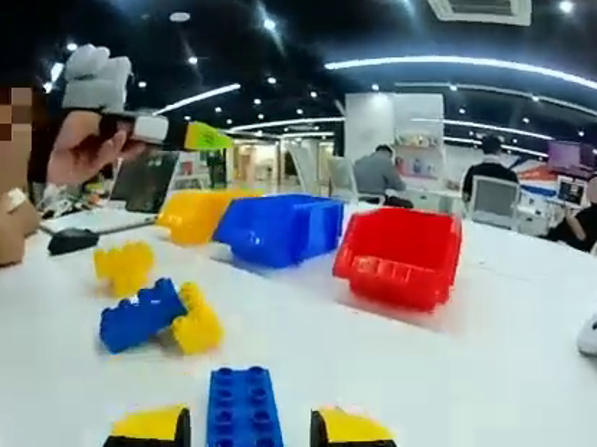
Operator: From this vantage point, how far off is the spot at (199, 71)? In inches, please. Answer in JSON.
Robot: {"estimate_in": 162.1}
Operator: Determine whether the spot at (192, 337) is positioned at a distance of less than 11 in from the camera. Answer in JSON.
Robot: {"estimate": true}
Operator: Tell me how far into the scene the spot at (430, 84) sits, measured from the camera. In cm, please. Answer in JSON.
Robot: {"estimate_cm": 443.0}
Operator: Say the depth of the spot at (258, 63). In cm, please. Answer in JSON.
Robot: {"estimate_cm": 410.4}
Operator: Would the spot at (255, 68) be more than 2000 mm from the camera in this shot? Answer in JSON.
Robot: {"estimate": true}
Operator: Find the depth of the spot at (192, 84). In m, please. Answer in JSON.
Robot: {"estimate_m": 4.491}
